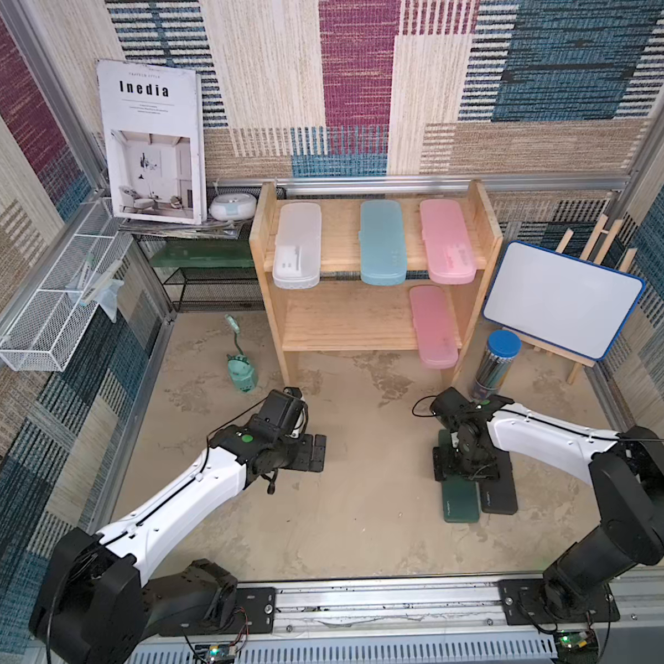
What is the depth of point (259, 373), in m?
1.080
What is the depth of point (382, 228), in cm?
73.6
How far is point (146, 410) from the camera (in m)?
1.020
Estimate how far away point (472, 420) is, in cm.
66.7
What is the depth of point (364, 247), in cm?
70.5
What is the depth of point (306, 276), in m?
0.658
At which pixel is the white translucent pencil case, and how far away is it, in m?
(298, 244), 0.702 m
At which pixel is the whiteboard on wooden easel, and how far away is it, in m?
(527, 286), 0.952 m
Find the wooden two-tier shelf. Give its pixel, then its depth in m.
(360, 275), 0.665 m
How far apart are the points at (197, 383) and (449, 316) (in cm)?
64.8
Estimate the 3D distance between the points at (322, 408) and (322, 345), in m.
0.231
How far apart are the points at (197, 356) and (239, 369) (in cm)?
20.8
